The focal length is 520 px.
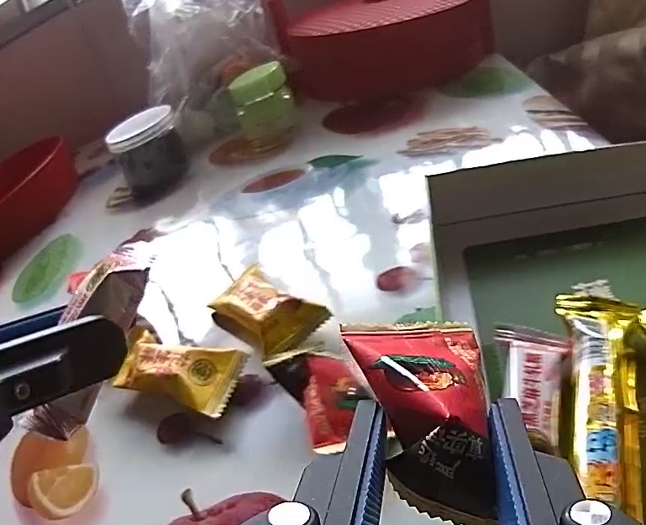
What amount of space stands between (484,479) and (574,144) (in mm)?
296

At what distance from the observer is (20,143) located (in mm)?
698

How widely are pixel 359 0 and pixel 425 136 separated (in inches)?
9.56

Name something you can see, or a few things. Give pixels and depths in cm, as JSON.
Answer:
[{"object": "red snack packet", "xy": [433, 391], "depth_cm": 11.1}]

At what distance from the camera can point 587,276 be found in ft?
0.747

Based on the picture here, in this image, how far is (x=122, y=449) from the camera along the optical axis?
24.2 centimetres

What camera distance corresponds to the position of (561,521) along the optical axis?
0.069m

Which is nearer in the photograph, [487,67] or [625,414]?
[625,414]

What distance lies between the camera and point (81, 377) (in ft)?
0.440

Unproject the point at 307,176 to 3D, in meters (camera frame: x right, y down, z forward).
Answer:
(-0.013, -0.065, 0.393)

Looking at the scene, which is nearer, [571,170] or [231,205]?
[571,170]

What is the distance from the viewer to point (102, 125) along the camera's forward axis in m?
0.700

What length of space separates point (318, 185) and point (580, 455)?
27.6 centimetres

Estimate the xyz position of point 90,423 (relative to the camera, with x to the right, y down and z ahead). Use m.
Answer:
(-0.136, 0.088, 0.264)

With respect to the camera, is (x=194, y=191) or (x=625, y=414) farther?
(x=194, y=191)

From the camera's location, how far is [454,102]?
429mm

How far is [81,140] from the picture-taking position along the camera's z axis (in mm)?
707

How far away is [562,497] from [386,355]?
2.17 inches
